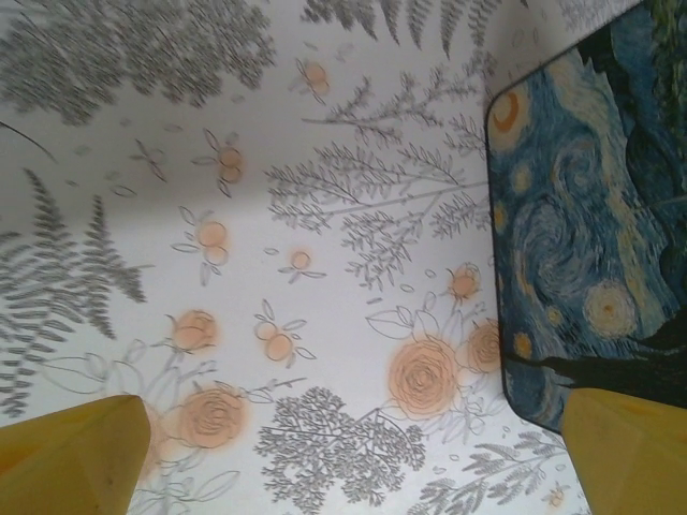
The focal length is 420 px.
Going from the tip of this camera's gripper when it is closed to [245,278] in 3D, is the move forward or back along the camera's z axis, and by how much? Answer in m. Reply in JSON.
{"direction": "forward", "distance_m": 0.101}

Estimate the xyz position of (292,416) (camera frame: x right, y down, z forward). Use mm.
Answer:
(-26, 75, 198)

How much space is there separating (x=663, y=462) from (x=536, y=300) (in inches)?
5.67

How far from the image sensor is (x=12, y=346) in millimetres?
168

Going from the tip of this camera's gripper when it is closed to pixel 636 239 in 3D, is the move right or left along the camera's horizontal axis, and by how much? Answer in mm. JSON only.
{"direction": "right", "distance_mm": 105}

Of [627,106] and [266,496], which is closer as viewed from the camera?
[627,106]

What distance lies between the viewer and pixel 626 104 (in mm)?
154

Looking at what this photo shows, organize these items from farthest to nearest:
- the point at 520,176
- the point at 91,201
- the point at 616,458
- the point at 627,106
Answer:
1. the point at 520,176
2. the point at 91,201
3. the point at 627,106
4. the point at 616,458

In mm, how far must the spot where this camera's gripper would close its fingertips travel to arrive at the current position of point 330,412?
117

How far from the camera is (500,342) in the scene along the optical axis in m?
0.23

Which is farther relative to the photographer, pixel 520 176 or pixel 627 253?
pixel 520 176

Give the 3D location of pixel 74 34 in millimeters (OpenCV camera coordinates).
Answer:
(-119, -97, 180)

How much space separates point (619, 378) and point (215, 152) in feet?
0.65

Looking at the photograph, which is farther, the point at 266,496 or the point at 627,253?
the point at 266,496

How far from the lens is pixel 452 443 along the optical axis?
0.724 feet

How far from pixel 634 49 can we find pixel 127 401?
0.639 ft

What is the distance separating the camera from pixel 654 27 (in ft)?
0.47

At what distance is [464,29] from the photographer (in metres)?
0.24

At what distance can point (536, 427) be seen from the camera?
0.24 m

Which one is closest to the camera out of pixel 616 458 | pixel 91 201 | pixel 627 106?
pixel 616 458

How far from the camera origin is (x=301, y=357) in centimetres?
20.1

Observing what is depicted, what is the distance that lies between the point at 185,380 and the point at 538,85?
0.692 ft

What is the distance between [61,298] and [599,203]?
0.737 ft

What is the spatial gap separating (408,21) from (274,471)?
0.24 m

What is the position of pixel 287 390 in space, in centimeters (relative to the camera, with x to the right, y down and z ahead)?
(-2.8, 6.2, 19.8)

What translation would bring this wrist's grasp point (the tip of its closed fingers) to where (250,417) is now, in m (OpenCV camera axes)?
(-0.046, 0.039, 0.099)

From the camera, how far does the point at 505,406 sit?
231 millimetres
